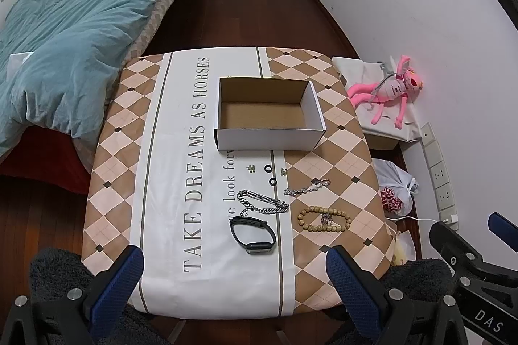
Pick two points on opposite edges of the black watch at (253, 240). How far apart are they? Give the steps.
True size: about 5.8 cm
Edge pixels: (253, 217), (253, 254)
Size in pixels = 254 - 217 = 37 px
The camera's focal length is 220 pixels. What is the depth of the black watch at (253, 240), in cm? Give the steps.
Distance = focal length * true size / size in pixels = 220 * 5.8 / 37 = 34.5 cm
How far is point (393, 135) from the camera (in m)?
0.722
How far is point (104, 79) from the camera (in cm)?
40.1
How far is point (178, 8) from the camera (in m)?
1.394
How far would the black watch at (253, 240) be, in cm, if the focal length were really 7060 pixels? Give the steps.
Distance = focal length * true size / size in pixels = 7060 * 5.8 / 37 = 1106.7 cm
